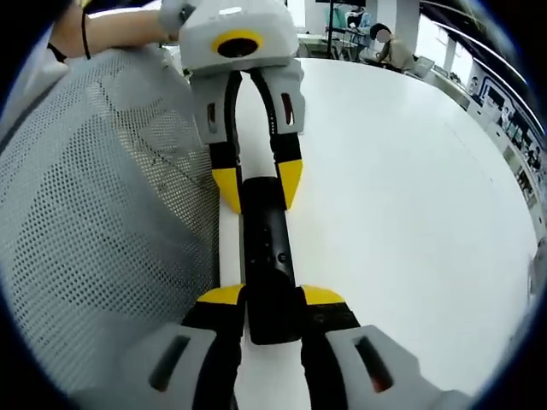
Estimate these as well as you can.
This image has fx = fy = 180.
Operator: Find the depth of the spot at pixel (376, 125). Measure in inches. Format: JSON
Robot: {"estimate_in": 10.0}
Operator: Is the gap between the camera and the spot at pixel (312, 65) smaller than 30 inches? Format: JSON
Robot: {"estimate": true}
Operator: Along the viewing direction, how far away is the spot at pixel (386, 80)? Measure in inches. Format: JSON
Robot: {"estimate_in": 16.9}
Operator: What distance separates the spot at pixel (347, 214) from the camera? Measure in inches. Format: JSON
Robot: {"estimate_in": 6.6}
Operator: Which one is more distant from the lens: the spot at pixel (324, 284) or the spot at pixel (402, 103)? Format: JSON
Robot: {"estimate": "spot at pixel (402, 103)"}
